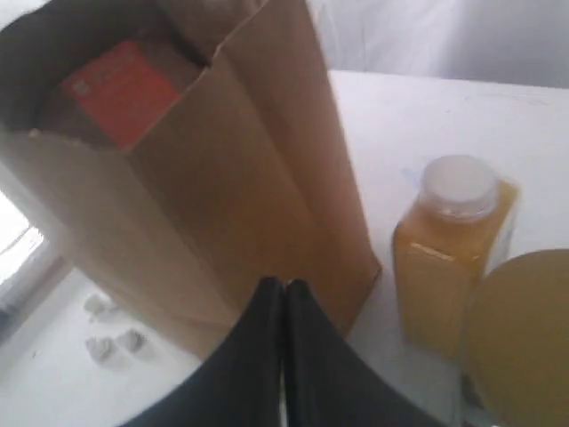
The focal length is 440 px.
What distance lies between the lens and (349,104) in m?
0.637

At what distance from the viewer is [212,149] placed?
6.84 inches

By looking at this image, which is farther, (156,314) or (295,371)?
(156,314)

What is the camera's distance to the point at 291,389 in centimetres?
8.2

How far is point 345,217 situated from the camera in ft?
0.991

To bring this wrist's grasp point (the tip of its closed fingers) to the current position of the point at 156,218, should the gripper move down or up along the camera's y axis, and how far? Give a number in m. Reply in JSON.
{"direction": "up", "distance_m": 0.023}

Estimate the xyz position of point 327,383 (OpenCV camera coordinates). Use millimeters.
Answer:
(7, 30, 71)

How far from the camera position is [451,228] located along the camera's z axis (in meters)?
0.246

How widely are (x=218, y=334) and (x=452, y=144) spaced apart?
37.1cm

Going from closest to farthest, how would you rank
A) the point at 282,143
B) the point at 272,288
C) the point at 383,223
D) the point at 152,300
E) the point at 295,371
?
the point at 295,371
the point at 272,288
the point at 282,143
the point at 152,300
the point at 383,223

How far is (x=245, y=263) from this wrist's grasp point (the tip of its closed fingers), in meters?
0.096

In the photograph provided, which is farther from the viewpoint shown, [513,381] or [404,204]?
[404,204]

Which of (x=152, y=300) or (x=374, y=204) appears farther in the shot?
(x=374, y=204)

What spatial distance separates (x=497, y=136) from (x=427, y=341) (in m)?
0.287

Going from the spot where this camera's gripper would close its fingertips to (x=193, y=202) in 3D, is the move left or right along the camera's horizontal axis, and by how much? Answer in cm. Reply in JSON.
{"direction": "left", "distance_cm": 3.5}

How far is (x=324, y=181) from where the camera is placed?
261mm

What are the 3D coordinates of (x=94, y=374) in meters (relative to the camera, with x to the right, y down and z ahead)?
(-0.170, 0.162, 0.400)

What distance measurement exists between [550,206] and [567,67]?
0.274 metres

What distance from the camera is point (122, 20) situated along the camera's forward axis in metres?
0.325

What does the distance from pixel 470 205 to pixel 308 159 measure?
0.294 feet

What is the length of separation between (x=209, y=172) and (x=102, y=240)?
8.2 cm

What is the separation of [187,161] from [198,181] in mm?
11

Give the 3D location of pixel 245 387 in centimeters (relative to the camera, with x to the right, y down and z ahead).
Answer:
(-0.6, 3.0, 6.8)

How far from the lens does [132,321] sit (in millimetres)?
426

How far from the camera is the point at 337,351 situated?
3.21 inches

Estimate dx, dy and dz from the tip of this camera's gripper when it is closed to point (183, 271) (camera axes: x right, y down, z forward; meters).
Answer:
(-0.046, 0.004, 0.087)

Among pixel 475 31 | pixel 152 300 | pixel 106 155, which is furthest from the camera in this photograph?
pixel 475 31
